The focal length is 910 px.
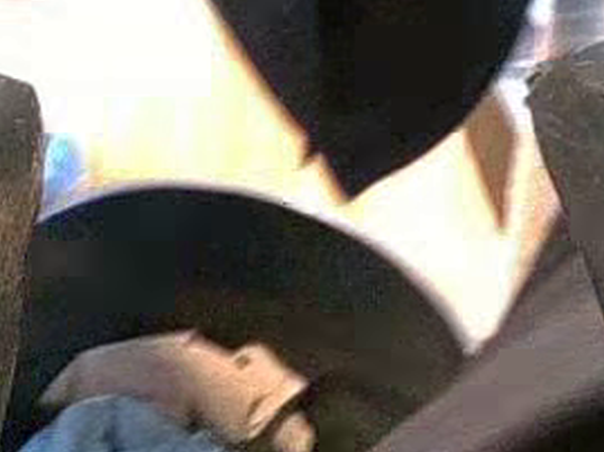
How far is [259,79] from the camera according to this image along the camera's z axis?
0.311 m

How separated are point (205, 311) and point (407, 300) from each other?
0.481 feet

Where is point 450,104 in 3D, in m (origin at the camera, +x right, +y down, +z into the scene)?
(0.058, -0.048, 0.358)

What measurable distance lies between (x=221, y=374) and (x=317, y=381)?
0.067m

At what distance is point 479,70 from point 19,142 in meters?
0.293

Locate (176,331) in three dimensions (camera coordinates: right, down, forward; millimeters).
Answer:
(-87, 71, 627)

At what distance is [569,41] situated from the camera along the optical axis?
0.321m

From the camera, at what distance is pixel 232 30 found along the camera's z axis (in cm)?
29.6

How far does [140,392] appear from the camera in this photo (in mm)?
628

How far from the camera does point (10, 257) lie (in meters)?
0.081

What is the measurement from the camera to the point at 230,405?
2.082 feet

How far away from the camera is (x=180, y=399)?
63.5 centimetres

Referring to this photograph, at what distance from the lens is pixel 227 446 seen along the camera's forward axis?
0.623m

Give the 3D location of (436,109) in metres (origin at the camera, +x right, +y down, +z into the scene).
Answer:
(0.053, -0.046, 0.357)

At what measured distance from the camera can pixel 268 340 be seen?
641 mm
